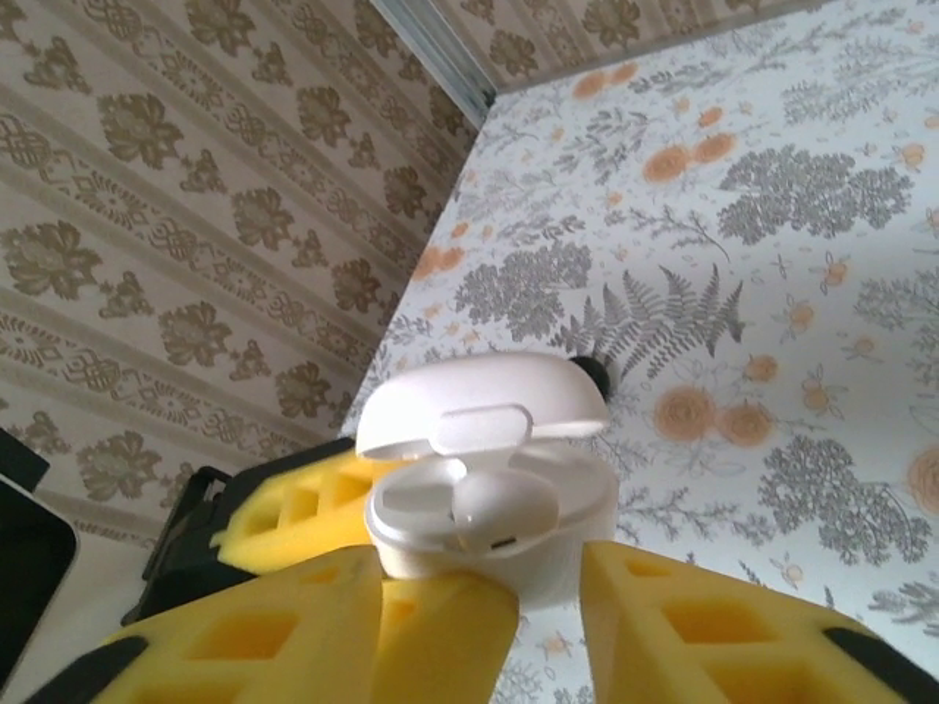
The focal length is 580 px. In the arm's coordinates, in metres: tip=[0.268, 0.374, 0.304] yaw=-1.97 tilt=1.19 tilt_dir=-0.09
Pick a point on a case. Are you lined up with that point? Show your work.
Case: pixel (565, 550)
Spot straight below the gripper: (484, 571)
Gap right in the picture ≈ 0.011 m
Gap up in the picture ≈ 0.003 m
Picture right, in the arm's axes = (cos(yaw), sin(yaw)) = (cos(-1.97), sin(-1.97)) = (-0.389, -0.921)
Picture up, in the arm's axes = (-sin(yaw), cos(yaw)) = (0.921, -0.389)
Move = gap right · picture right + gap up · picture up = 0.011 · (-0.389, -0.921) + 0.003 · (0.921, -0.389) = (-0.002, -0.011) m
Target = tip + move = (0.268, 0.374) + (-0.002, -0.011) = (0.266, 0.363) m
Length of the move = √((-0.002)² + (-0.011)²) = 0.011 m
Lined up (within 0.02 m)? 0.011 < 0.02, so yes
